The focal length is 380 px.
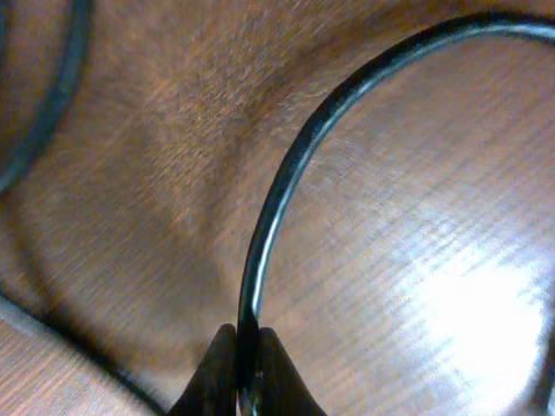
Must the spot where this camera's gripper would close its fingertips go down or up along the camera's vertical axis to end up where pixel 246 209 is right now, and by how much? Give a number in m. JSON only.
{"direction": "up", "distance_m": 0.034}

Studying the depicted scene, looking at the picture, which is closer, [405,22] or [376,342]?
[405,22]

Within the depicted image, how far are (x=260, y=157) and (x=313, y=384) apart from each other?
73mm

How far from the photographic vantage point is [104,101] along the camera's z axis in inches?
3.71

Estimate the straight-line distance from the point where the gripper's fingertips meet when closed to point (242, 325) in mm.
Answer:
5

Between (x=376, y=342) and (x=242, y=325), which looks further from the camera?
(x=376, y=342)

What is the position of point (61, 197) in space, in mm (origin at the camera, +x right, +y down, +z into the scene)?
(-60, -3, 99)

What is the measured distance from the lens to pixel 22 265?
0.337 ft

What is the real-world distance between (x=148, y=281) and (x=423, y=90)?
0.300 feet

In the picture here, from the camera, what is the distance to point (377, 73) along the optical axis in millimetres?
96

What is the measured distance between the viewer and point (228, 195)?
0.336ft

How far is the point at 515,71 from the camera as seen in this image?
0.100m

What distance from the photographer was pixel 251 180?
0.334ft

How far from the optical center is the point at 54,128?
0.095 metres

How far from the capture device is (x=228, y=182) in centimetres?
10.2

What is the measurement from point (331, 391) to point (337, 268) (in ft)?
0.136

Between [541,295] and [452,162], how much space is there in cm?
5.0

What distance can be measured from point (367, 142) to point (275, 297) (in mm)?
51

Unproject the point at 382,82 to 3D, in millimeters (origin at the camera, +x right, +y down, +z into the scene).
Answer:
(27, -32, 98)

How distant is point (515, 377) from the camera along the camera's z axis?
122mm

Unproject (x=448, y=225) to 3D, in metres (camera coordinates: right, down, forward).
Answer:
(0.048, 0.005, 0.109)

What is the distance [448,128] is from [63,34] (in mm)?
102

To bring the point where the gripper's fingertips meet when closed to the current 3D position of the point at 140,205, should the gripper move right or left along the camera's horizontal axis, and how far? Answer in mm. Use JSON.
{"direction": "left", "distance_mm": 31}

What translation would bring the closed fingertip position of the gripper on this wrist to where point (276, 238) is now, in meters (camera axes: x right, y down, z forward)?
(0.007, -0.026, 0.011)
